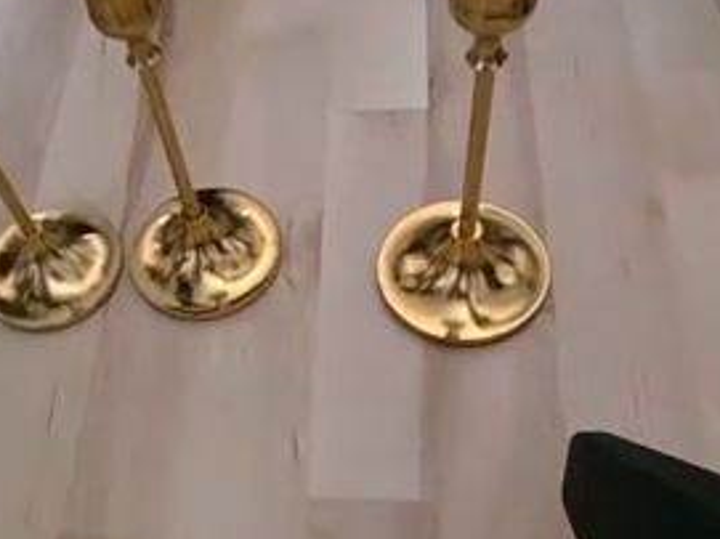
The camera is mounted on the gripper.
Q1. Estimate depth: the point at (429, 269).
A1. ~35.3 centimetres

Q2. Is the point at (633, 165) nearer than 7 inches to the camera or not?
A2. No

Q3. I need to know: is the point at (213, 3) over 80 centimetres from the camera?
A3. No

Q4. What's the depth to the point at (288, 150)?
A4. ~40.8 centimetres

